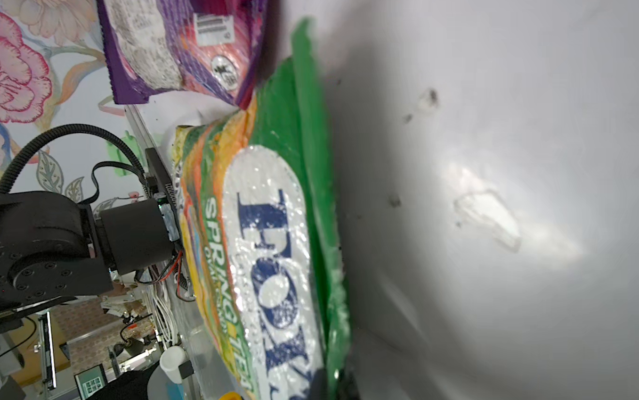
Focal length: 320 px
[request] how far away is point <309, 133> from the camera in this shot
In cm, please. Just the number.
[reply] 6.9
[request] Which is nearest the camera out of point <270, 140> and point <212, 322>?
[reply] point <270, 140>
[request] Distance of point <426, 190> from the lens (cm)? Just the number.
[reply] 6.6
[request] Can you measure point <584, 41> to point <36, 8> (cm)? Just the number.
[reply] 60.5
[request] From this vantage point, how far off is point <584, 41> (cm)? Just the number.
[reply] 4.0
[request] Which is farther out, point <220, 202> or point <36, 8>?
[reply] point <36, 8>
[request] Give me the direct distance from point <270, 140> to point <426, 190>. In cm, please. Just the number.
[reply] 4.0
